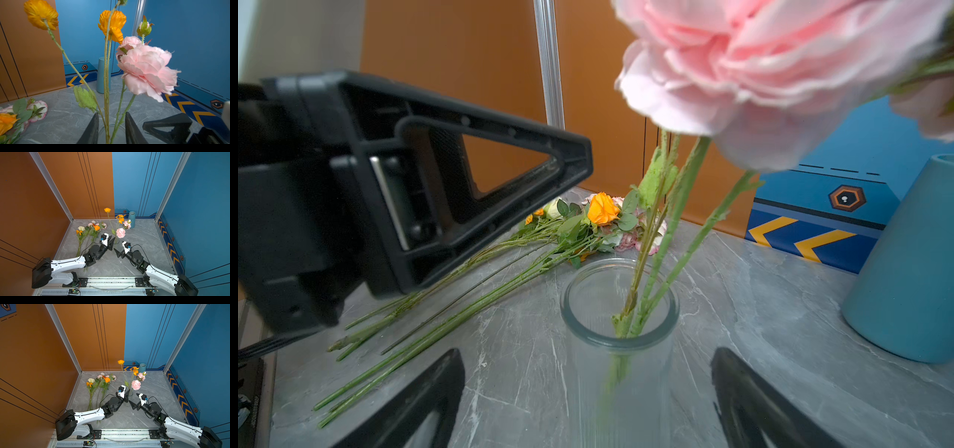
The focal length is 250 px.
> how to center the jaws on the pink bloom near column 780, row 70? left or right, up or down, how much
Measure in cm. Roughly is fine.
right 4 centimeters and up 9 centimeters
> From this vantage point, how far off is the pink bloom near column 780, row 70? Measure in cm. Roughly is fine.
approximately 5 centimeters
